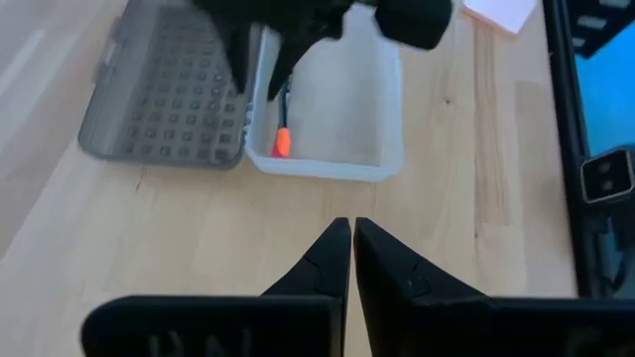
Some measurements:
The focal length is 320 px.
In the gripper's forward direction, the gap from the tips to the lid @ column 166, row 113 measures 205 mm.
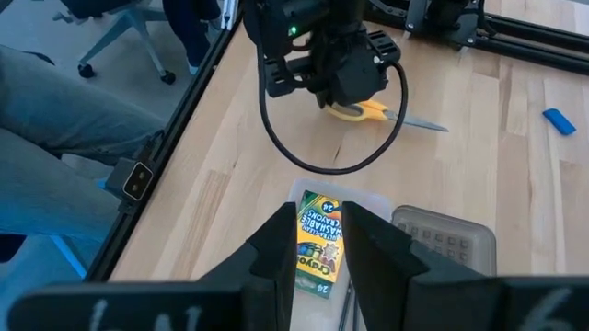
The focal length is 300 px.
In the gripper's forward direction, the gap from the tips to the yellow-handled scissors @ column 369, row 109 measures 370 mm.
